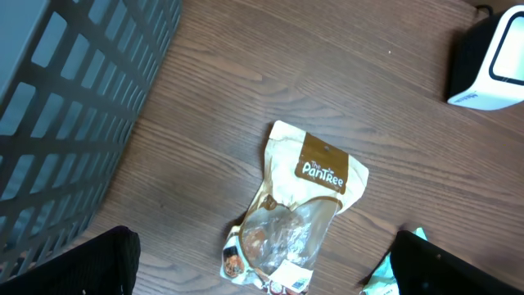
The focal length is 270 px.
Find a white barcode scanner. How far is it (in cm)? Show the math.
Position in the image: (486, 82)
Endpoints: (485, 19), (485, 110)
Apparent span = 110 - 19 = 91 px
Actual span: about 13.0 cm
Distance = focal length * actual span / apparent span = 270 * 13.0 / 91 = 38.6 cm
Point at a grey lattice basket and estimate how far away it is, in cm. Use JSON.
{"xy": [84, 46], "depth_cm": 16.3}
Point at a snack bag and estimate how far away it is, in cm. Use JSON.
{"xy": [315, 177], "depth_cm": 33.1}
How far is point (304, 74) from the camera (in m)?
0.388
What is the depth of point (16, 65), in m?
0.118
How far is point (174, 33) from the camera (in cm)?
36.5
